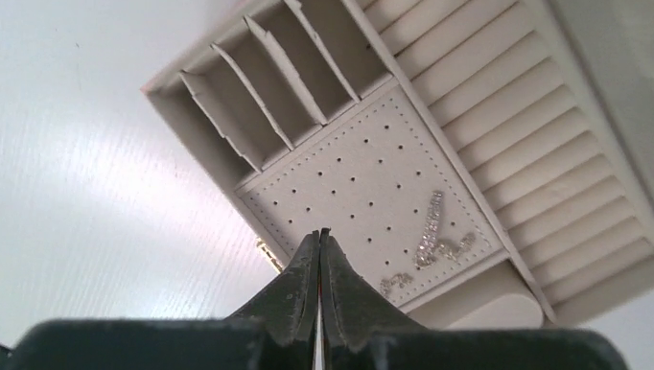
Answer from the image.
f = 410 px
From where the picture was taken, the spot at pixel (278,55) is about 7.5 inches away.
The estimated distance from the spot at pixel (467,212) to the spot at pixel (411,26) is 3.7 inches.
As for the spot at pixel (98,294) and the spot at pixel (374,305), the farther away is the spot at pixel (98,294).
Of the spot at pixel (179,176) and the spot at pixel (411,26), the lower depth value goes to the spot at pixel (411,26).
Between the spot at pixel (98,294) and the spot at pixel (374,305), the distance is 12.8 inches.
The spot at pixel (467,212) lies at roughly 8.3 inches from the camera.
